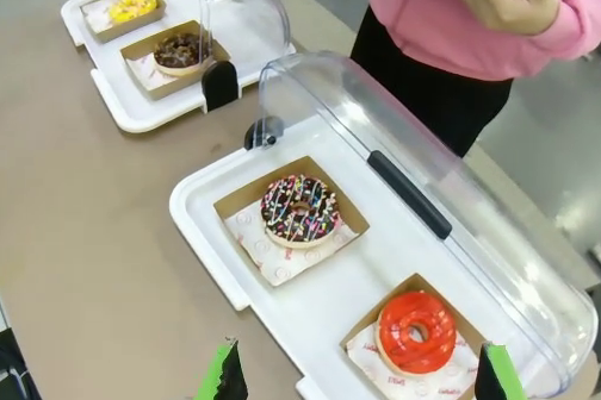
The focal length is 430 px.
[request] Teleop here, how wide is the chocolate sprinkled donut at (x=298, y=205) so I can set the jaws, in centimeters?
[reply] Close to 9 cm.
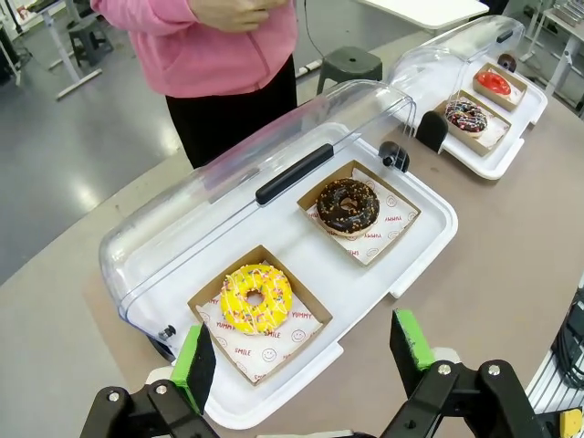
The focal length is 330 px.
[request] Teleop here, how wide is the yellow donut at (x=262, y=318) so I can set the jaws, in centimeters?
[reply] Close to 9 cm.
